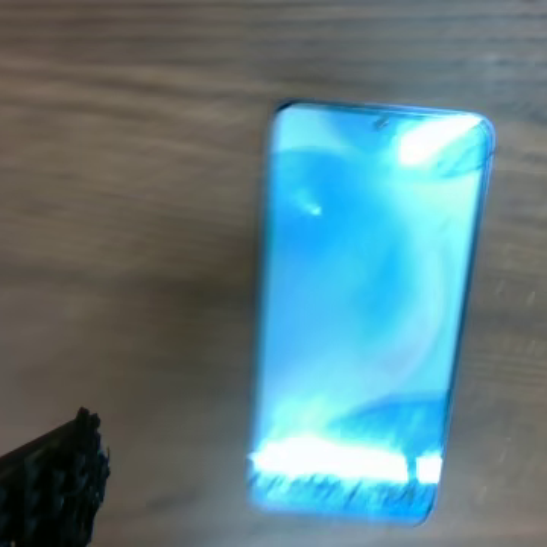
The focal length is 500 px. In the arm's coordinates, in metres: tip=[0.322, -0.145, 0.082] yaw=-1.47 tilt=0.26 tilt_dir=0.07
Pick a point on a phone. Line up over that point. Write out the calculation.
Phone: pixel (379, 167)
Spot straight below the gripper: (336, 322)
Gap right in the picture ≈ 0.015 m
Gap up in the picture ≈ 0.055 m
Picture right, in the arm's axes = (cos(yaw), sin(yaw)) = (cos(-1.47), sin(-1.47)) = (0.101, -0.995)
Picture up, in the arm's axes = (-sin(yaw), cos(yaw)) = (0.995, 0.101)
Move = gap right * picture right + gap up * picture up = 0.015 * (0.101, -0.995) + 0.055 * (0.995, 0.101) = (0.056, -0.009) m
New position = tip + move = (0.322, -0.145) + (0.056, -0.009) = (0.378, -0.154) m
Distance to move = sqrt(0.056^2 + (-0.009)^2) = 0.057 m
Lined up before the move (within 0.02 m)? 0.057 >= 0.02, so no
